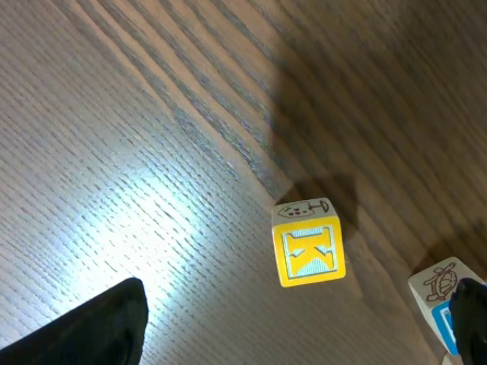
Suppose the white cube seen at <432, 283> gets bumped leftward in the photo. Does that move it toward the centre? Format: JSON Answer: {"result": "yes"}
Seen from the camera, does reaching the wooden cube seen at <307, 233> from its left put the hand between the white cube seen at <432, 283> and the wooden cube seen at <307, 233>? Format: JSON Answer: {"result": "no"}
